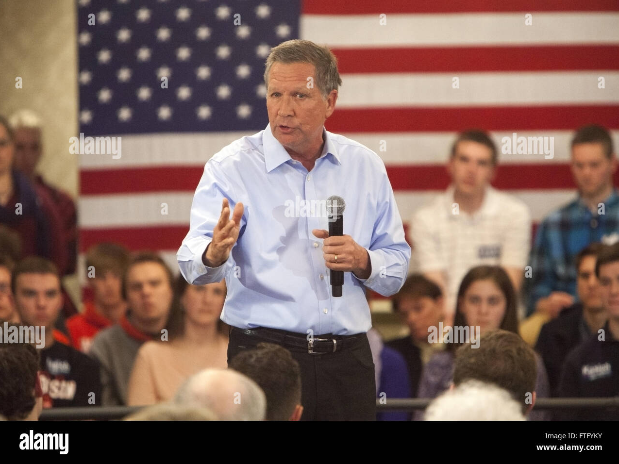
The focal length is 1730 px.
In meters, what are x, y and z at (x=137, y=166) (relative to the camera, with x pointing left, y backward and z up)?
(1.04, -10.46, 0.40)

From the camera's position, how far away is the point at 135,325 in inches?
327

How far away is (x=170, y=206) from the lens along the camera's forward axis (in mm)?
10415

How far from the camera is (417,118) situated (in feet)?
34.4

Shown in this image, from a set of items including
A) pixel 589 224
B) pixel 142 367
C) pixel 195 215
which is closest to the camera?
pixel 195 215

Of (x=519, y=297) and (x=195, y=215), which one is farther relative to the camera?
(x=519, y=297)

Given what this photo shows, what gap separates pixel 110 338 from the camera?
322 inches

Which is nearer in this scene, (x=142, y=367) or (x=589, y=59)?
(x=142, y=367)

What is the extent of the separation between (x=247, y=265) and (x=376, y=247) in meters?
0.47

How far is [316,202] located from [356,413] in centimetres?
63

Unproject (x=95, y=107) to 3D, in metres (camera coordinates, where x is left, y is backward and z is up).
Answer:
(1.27, -10.30, 0.74)

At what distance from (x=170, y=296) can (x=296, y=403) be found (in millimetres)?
3941

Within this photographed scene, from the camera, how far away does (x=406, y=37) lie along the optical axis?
34.4 feet

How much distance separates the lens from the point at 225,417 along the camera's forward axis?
12.7 feet

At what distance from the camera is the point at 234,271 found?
5024mm

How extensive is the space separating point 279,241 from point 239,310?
0.76ft

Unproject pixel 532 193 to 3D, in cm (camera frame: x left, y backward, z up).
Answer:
(-136, -1051, 23)

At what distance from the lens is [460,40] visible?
34.2 ft

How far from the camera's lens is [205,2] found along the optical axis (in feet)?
33.9

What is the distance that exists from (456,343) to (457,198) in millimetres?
2108

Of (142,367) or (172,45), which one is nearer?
(142,367)

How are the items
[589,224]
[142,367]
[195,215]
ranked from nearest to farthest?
[195,215] → [142,367] → [589,224]

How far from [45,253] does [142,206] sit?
2.76 feet
